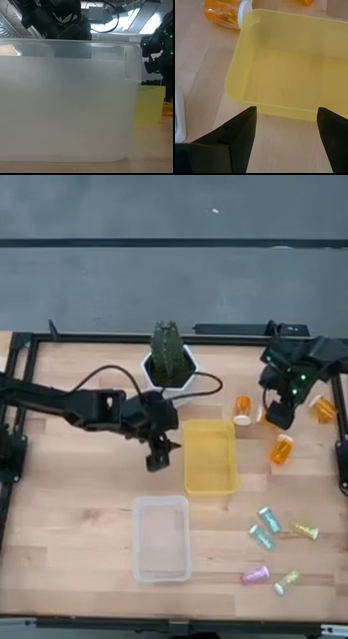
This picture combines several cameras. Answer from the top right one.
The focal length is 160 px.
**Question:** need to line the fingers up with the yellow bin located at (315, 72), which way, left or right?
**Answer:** right

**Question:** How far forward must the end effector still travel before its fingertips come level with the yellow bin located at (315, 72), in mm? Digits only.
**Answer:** 144

